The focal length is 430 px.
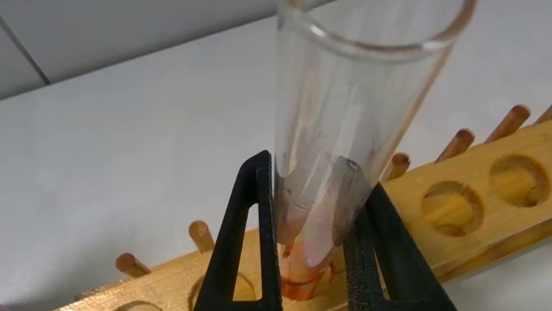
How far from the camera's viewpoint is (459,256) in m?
0.148

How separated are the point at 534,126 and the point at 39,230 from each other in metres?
0.258

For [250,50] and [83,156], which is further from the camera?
[250,50]

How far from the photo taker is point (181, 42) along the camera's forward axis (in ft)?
1.044

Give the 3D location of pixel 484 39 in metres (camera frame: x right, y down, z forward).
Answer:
(0.146, -0.080, 0.309)

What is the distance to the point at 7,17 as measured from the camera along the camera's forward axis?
0.829 feet

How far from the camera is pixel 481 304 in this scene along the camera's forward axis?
0.222 metres

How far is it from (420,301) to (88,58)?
285mm

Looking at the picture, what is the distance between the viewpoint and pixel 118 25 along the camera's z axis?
0.286 m

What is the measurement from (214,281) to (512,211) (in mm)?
119

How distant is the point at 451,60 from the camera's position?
0.301 metres

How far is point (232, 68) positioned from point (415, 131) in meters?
0.129

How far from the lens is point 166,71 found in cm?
30.3

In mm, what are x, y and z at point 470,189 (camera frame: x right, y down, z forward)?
(71, 12, 159)

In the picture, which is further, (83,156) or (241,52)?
(241,52)

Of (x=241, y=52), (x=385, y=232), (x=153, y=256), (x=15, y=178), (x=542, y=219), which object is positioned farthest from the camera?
(x=241, y=52)

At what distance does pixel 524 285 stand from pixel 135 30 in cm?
28.2

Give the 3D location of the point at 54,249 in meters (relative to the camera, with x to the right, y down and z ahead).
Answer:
(-0.127, 0.054, 0.242)

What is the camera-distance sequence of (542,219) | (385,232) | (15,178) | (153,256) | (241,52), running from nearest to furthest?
1. (385,232)
2. (542,219)
3. (153,256)
4. (15,178)
5. (241,52)

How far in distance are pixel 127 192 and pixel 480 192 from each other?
0.193m

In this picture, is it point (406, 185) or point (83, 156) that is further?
point (83, 156)

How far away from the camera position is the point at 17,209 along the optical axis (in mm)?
255

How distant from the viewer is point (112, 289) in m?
0.143
